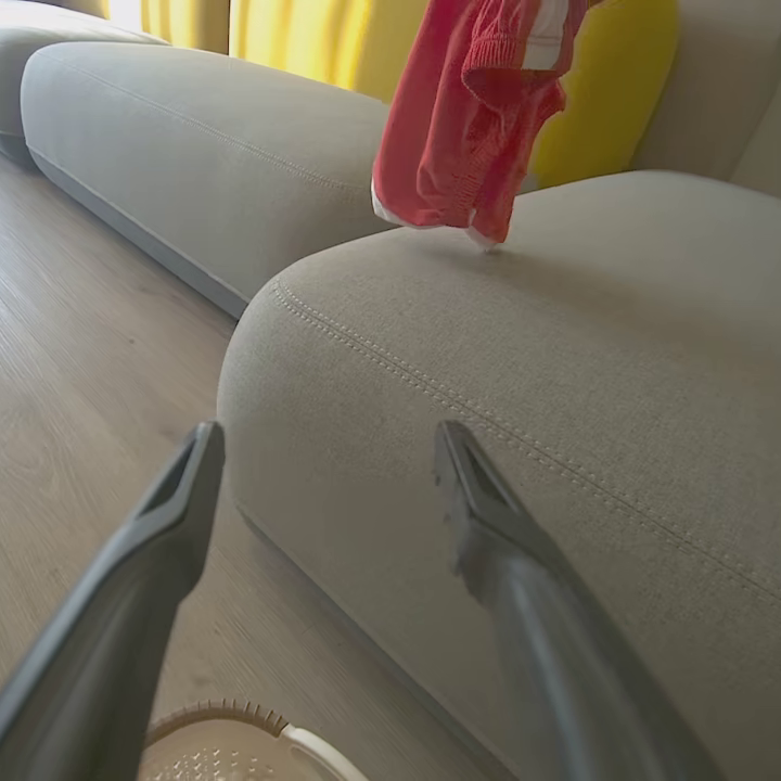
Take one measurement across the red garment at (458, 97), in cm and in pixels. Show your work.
Physical size ≈ 11.2 cm
Edges: (401, 78), (543, 127)
Size in the image = √((543 − 401)² + (127 − 78)²) = 150 px
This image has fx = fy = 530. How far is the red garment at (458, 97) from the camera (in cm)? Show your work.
Depth = focal length × physical size ÷ size in the image = 530 × 11.2 ÷ 150 = 39.6 cm
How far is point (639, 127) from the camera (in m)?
1.12
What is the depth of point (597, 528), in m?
0.30
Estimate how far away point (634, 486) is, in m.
0.30
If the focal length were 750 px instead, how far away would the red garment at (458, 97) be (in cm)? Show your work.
Depth = focal length × physical size ÷ size in the image = 750 × 11.2 ÷ 150 = 56.0 cm
